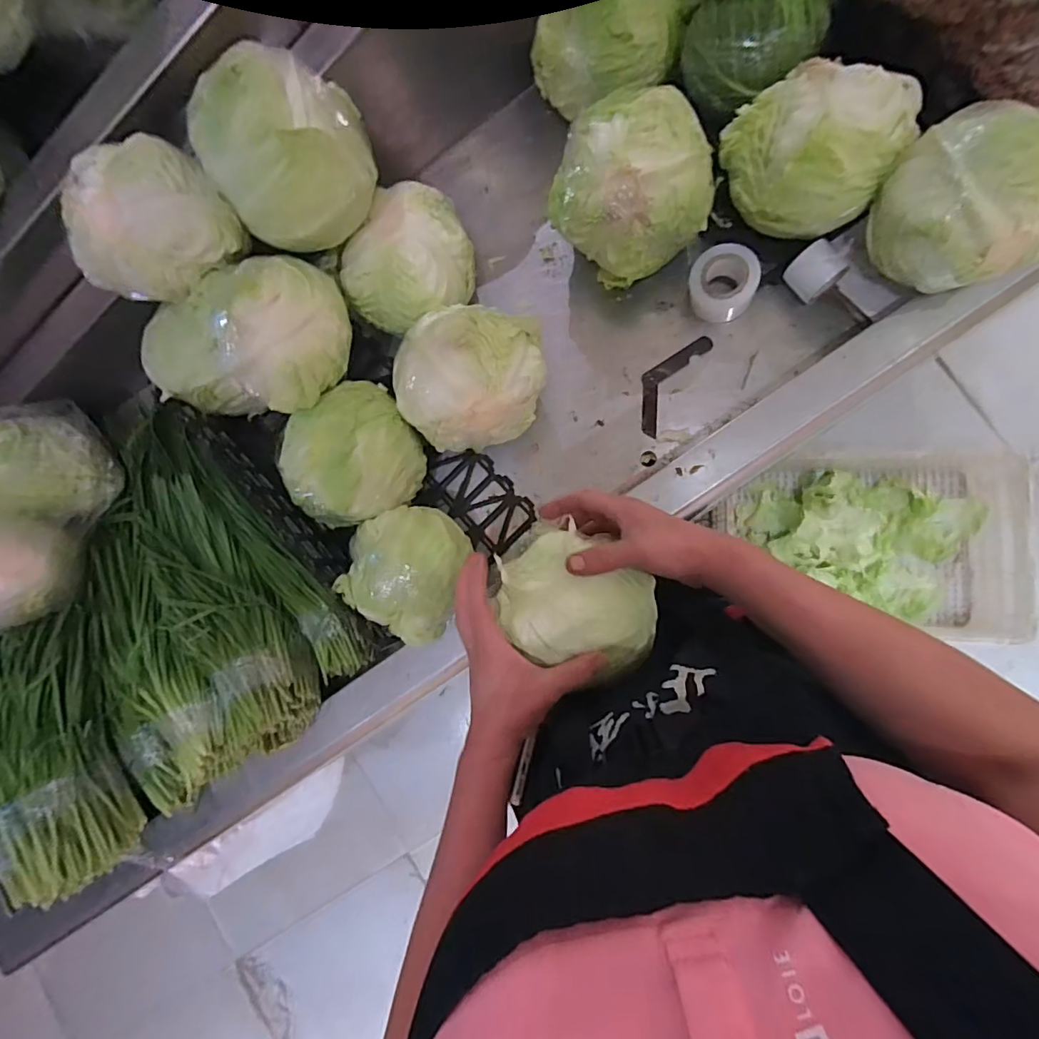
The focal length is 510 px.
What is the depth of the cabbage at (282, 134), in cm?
46.0
